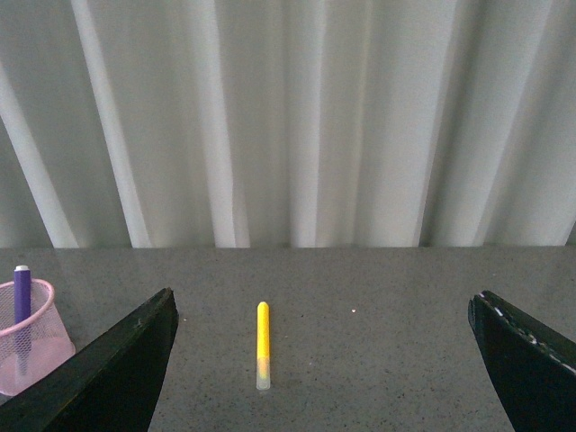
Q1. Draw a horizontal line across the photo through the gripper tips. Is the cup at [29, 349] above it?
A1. No.

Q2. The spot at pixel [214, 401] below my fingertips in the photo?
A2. Yes.

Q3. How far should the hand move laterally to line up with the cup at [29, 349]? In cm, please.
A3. 28 centimetres left.

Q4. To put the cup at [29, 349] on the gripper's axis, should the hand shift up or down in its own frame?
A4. Down.

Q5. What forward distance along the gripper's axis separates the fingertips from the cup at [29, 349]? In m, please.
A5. 0.17 metres.

